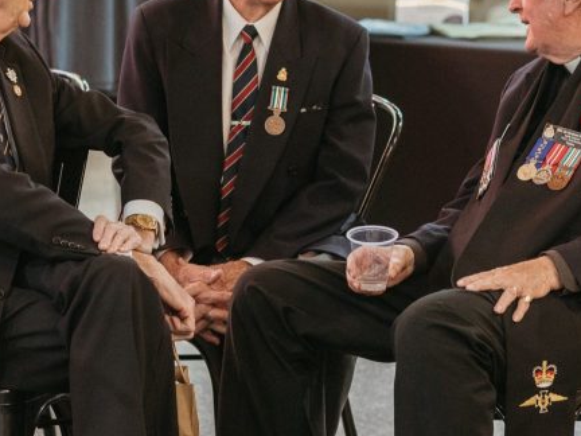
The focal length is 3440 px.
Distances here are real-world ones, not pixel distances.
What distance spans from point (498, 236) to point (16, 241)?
2.89 ft

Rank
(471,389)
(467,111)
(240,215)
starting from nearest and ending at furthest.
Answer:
(471,389)
(240,215)
(467,111)

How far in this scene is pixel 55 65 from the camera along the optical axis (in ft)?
43.8

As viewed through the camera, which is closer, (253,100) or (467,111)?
(253,100)

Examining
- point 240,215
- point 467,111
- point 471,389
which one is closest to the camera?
point 471,389

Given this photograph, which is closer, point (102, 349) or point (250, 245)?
point (102, 349)

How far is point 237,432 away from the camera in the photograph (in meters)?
6.37

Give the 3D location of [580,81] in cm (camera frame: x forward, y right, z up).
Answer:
(632, 53, 25)

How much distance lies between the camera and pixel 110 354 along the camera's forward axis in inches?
232

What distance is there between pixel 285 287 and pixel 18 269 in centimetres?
50

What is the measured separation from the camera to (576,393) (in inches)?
235

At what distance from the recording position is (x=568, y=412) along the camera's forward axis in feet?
19.4

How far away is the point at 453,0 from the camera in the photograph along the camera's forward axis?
38.1ft

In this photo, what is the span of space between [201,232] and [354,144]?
1.25ft

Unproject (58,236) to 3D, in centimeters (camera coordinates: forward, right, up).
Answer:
(610, -41, -3)

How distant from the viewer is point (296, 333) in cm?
638

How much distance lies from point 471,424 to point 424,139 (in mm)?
5745

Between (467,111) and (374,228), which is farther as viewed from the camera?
(467,111)

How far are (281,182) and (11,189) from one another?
3.82 ft

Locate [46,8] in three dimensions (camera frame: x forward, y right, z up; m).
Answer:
(13.22, -0.94, 0.80)

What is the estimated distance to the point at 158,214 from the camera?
6604 mm

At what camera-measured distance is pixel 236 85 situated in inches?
281

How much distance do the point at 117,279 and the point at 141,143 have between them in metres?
0.84
